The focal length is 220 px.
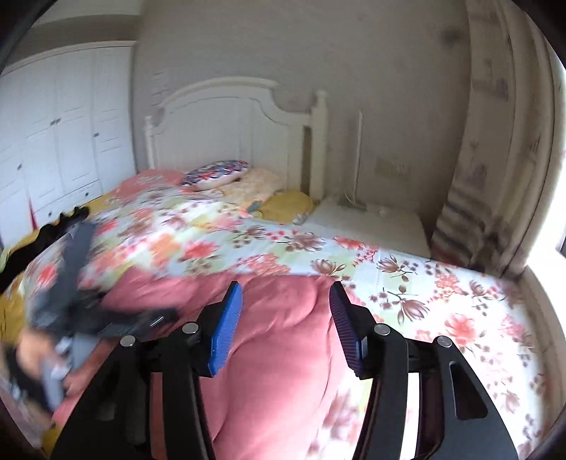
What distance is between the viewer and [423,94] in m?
0.726

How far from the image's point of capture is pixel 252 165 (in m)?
1.264

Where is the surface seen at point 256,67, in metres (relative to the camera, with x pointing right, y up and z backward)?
(-0.166, 0.962, -0.981)

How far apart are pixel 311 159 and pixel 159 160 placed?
136.3 cm

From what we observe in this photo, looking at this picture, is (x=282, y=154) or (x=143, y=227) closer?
(x=143, y=227)

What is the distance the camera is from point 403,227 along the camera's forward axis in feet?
2.884

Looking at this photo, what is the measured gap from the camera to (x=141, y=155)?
1.721 m

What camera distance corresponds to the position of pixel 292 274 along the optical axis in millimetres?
369

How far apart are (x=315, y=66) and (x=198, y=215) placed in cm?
98.4

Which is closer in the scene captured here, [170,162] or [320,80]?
[320,80]

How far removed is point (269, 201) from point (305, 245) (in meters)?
0.649

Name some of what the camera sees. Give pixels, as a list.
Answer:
- white wardrobe (60, 134)

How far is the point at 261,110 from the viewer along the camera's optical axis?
1086 mm

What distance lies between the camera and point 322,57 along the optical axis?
32.94 inches

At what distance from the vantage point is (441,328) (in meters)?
0.244

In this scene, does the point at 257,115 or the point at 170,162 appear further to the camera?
the point at 170,162

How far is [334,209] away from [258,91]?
2.603 ft

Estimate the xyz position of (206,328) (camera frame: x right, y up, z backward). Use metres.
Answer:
(-0.033, -0.040, -0.080)
